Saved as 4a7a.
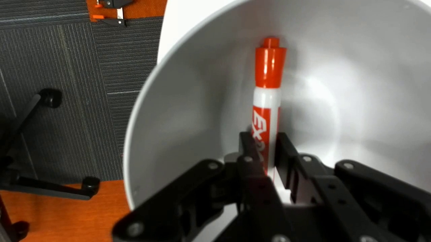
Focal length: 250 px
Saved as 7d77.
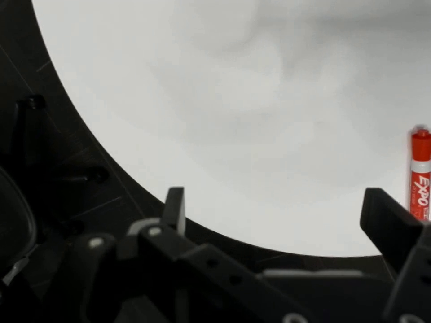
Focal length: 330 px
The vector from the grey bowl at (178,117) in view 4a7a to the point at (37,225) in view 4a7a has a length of 1.26 m.
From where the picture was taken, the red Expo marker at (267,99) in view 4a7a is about 0.15 m away.
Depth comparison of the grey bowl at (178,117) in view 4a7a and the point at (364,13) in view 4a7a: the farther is the grey bowl at (178,117) in view 4a7a.
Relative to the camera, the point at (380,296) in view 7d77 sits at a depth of 0.09 m.
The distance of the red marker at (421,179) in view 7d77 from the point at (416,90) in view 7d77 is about 0.09 m.
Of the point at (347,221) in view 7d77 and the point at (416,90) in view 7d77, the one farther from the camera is the point at (347,221) in view 7d77.
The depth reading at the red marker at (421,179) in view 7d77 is 0.33 m.
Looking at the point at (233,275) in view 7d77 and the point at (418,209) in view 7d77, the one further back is the point at (418,209) in view 7d77.
